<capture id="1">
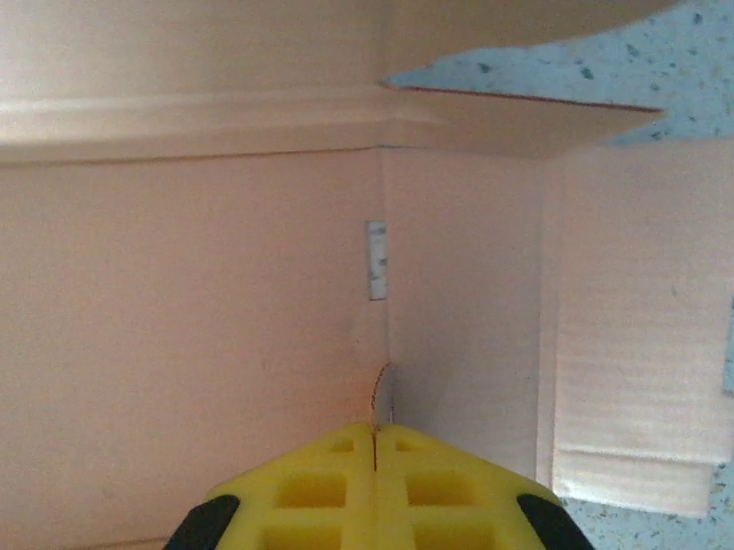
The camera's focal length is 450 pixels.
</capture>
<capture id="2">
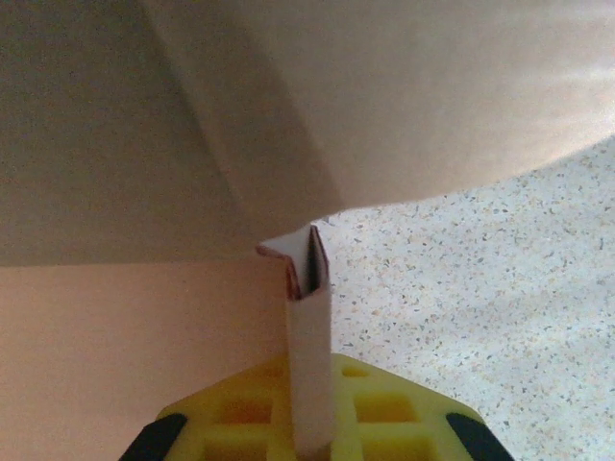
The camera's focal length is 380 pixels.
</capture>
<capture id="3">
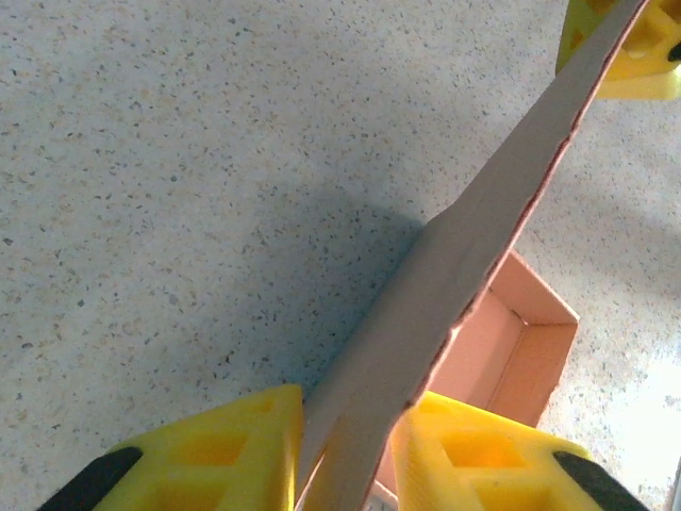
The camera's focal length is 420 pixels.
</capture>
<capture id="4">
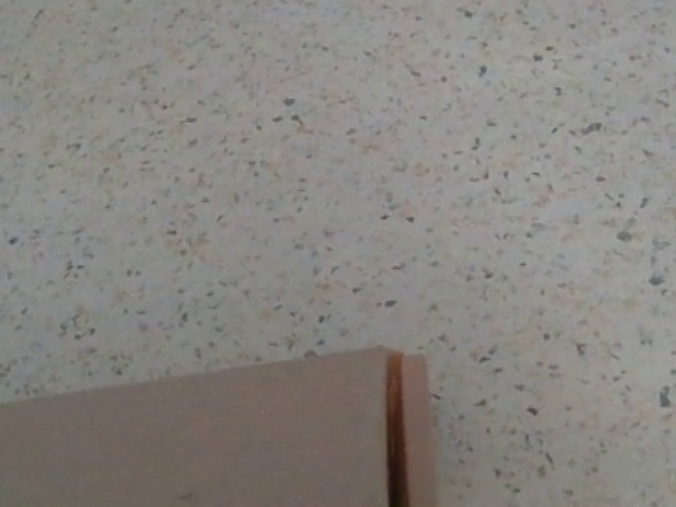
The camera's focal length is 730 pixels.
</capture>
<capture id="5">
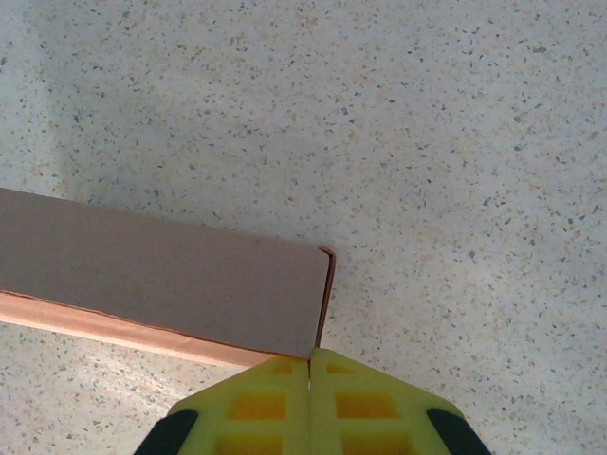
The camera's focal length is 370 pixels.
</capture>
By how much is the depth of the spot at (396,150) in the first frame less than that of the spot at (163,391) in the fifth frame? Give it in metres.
0.108 meters.
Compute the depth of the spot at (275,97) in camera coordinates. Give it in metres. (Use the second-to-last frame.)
0.277 meters.
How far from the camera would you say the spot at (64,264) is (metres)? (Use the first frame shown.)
0.105 meters.
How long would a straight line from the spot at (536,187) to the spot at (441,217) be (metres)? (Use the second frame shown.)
0.071 meters.
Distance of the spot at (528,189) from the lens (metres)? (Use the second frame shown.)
0.231 meters.
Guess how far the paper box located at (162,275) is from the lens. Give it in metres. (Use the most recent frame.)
0.104 meters.
